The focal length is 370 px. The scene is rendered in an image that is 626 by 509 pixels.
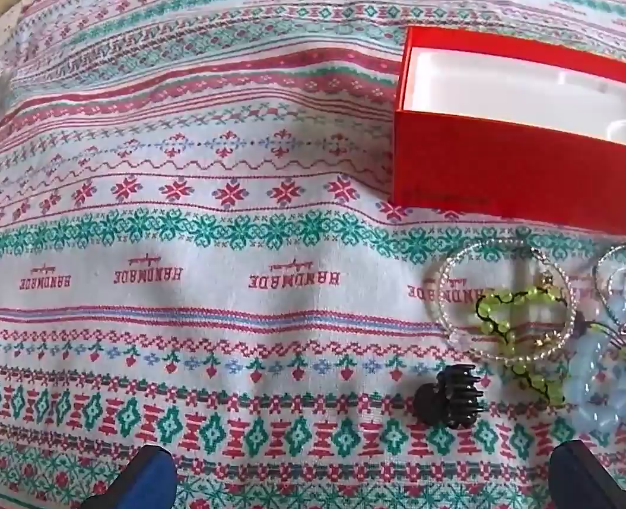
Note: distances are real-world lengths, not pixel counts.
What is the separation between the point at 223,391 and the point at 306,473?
0.050 m

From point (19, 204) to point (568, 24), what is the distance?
0.465 meters

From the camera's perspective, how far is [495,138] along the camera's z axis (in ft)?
0.565

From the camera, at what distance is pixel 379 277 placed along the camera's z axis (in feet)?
0.628

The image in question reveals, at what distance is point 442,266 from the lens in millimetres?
195

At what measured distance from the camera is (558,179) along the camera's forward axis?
0.584ft

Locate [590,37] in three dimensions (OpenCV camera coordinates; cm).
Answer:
(23.8, -20.7, 29.9)

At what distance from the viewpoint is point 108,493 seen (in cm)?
8.1

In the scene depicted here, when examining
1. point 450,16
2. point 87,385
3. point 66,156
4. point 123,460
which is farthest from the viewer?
point 450,16

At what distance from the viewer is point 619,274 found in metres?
0.178

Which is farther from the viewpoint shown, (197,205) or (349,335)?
(197,205)

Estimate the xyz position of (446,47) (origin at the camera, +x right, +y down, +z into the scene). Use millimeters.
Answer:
(75, -127, 231)

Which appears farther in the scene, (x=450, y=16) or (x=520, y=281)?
(x=450, y=16)

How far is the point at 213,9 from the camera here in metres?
0.374

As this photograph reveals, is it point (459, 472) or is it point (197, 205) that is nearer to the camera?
point (459, 472)

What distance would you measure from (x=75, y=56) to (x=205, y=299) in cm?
34.6

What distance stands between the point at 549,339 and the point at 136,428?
0.183m

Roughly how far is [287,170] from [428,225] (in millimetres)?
79

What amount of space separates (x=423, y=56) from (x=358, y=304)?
0.500ft

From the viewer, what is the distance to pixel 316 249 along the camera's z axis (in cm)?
19.8

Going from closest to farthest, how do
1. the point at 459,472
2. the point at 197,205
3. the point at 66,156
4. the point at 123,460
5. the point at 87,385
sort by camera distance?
1. the point at 459,472
2. the point at 123,460
3. the point at 87,385
4. the point at 197,205
5. the point at 66,156

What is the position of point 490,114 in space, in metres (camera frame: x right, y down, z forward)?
(0.090, -0.076, 0.206)

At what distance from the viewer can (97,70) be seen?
0.341 meters
